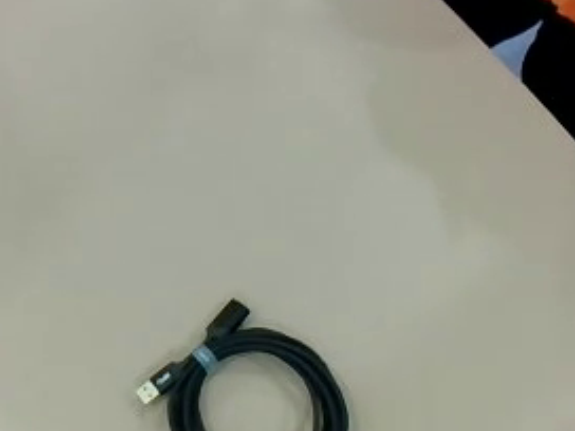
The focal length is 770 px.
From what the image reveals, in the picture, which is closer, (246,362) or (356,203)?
(246,362)

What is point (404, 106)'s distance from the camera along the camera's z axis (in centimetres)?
63.1

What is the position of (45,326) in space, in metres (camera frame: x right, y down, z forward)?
(-0.173, 0.078, 0.526)

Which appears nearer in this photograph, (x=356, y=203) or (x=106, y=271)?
(x=106, y=271)

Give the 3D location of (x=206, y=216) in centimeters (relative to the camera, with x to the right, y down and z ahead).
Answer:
(-6.1, 0.0, 57.2)

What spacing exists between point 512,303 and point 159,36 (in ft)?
1.178

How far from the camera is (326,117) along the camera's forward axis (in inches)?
24.28

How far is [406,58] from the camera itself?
650mm

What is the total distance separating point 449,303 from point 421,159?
4.74 inches

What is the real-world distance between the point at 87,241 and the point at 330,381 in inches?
8.03

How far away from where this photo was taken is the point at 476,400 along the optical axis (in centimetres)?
55.1

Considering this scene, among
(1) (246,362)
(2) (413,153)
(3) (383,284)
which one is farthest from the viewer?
(2) (413,153)

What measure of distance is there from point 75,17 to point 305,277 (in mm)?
293

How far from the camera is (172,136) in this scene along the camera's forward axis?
1.941 feet

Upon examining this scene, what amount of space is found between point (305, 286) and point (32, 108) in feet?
0.843

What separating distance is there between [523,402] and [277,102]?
306mm

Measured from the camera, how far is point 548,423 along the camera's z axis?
55.2 cm

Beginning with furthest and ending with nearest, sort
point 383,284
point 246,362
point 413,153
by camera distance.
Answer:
point 413,153 > point 383,284 > point 246,362

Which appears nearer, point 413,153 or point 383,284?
point 383,284

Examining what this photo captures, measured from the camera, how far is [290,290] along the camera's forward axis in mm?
561

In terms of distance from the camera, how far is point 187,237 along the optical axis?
1.850ft

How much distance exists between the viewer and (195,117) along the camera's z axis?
0.600 metres

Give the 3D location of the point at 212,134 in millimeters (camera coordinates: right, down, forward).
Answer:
(-59, -64, 597)
